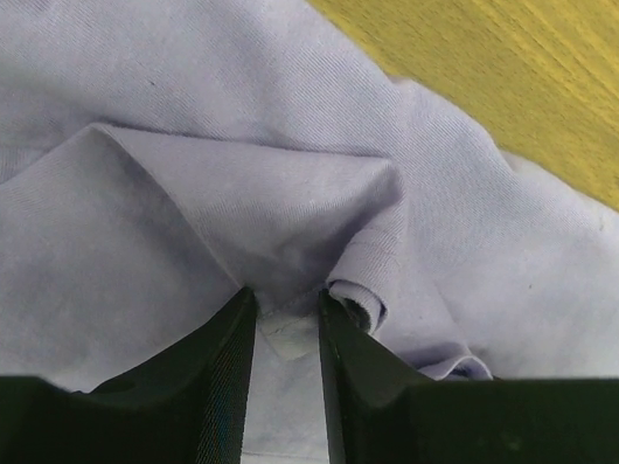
From the camera's viewpoint, the closer of pixel (176,147) and pixel (409,101) is pixel (176,147).
The range from the camera to pixel (242,99) is 12.9 cm.
From the look of it, pixel (430,48) is 15.2 cm from the camera.
